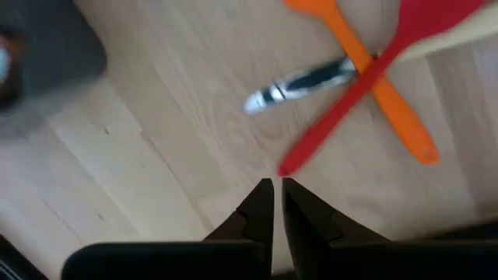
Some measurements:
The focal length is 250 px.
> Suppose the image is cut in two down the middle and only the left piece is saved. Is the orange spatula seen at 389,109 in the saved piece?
No
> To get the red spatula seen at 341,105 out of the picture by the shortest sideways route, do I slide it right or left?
Right
